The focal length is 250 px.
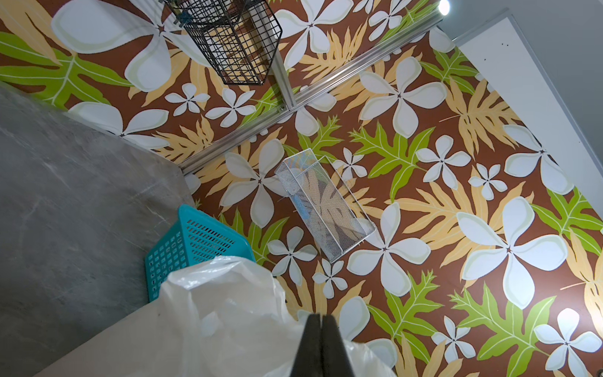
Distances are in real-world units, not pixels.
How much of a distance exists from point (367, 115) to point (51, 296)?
0.76 meters

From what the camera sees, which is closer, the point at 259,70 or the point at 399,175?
the point at 259,70

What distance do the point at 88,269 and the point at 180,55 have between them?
38.2cm

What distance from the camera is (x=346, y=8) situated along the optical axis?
599mm

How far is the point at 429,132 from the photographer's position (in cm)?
72.4

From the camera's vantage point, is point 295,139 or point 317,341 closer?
point 317,341

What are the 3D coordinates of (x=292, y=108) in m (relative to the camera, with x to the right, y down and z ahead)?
(-0.026, -0.238, 0.797)

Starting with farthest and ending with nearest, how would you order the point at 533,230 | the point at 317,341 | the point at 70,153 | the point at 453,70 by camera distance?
the point at 453,70 → the point at 533,230 → the point at 70,153 → the point at 317,341

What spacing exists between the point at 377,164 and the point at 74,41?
2.224 feet

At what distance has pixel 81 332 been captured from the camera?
0.31 metres

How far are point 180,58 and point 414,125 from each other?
629 millimetres

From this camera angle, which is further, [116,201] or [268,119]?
[268,119]

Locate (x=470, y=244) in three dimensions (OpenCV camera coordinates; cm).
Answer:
(45.6, 14.0, 63.8)

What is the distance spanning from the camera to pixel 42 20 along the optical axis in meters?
0.38

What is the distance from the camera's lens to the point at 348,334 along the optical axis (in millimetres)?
654

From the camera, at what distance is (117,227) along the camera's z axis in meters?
0.44

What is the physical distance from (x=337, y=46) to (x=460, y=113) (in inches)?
16.24

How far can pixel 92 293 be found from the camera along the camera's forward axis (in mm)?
347

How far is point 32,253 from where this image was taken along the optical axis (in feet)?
1.02

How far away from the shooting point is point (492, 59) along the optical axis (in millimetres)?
830

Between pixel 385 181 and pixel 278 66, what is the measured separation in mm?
411

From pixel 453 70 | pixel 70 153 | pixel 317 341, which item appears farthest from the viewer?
pixel 453 70

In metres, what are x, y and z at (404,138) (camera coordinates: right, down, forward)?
(0.315, -0.143, 0.736)
